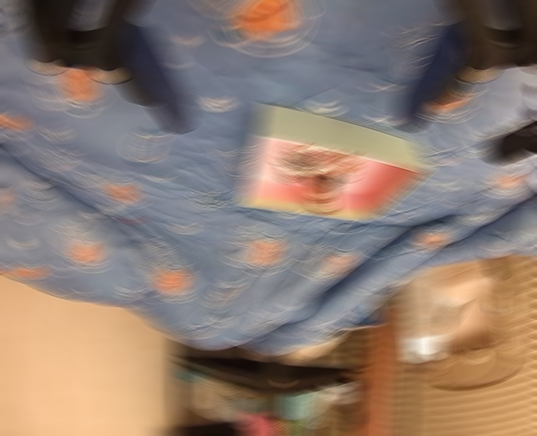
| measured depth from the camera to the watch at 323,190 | 33 cm |
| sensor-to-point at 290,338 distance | 60 cm |
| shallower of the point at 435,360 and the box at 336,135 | The box at 336,135 |
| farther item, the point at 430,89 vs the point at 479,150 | The point at 479,150 |
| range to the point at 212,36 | 19 cm |
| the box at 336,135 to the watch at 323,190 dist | 10 cm |
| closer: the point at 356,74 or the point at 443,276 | The point at 356,74 |
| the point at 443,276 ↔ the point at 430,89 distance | 139 cm |
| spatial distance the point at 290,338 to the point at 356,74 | 58 cm |
